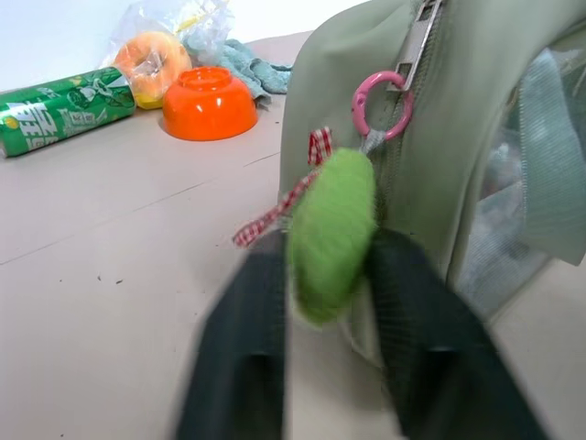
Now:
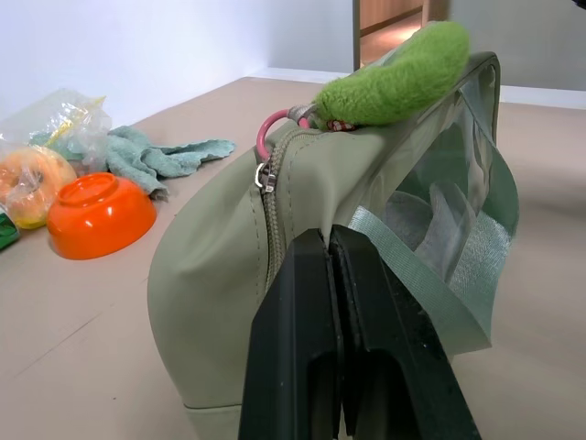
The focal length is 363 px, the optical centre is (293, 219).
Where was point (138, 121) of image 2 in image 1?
[245, 42]
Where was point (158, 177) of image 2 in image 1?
[262, 88]
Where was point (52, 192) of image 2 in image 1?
[171, 77]
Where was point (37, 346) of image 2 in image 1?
[148, 193]
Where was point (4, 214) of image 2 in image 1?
[127, 86]
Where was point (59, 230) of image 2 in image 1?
[172, 108]
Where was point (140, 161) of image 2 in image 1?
[249, 69]
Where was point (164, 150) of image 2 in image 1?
[271, 65]
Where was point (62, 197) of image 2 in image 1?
[182, 79]
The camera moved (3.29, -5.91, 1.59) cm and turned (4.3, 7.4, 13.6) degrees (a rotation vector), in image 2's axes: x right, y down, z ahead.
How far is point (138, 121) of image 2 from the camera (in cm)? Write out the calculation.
In image 1: (245, 42)
Lens distortion: small
With the camera's turn undone = (245, 42) rotated by (-4.3, -7.4, -13.6) degrees = (161, 91)
Disparity in y = 91 - 121 = -30 px
Pixels from centre = 91 - 219 = -128 px
Depth = (focal length · move down - pixels from centre · move ahead) / disparity = (363 · (-5.91) - (-128) · 1.59) / (-30) = (-2145.33 - (-203.52)) / (-30) = -1941.81 / (-30) = 64.7 cm
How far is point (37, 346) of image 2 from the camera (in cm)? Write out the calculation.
In image 1: (148, 193)
Lens distortion: too large to triangulate
Depth by eye ≈ 25.6 cm
